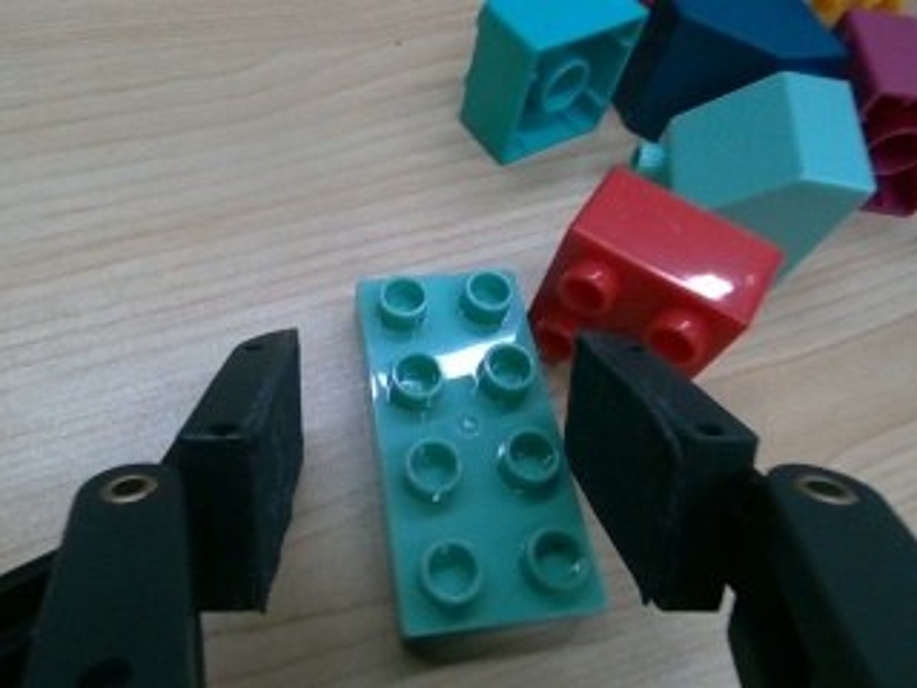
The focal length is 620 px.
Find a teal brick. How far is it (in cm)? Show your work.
Pixel: (760, 153)
Endpoints: (719, 102), (835, 228)
Apparent size = √((835 − 719)² + (228 − 102)²) = 171 px
Actual size ≈ 3.6 cm
Distance from the camera = focal length × actual size ÷ apparent size = 620 × 3.6 ÷ 171 = 13.1 cm
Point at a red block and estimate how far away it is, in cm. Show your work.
Pixel: (660, 273)
Endpoints: (560, 251), (731, 337)
Apparent size = √((731 − 560)² + (337 − 251)²) = 191 px
Actual size ≈ 3.0 cm
Distance from the camera = focal length × actual size ÷ apparent size = 620 × 3.0 ÷ 191 = 9.7 cm
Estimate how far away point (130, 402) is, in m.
0.12
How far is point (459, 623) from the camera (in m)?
0.09
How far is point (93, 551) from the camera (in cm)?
5.5
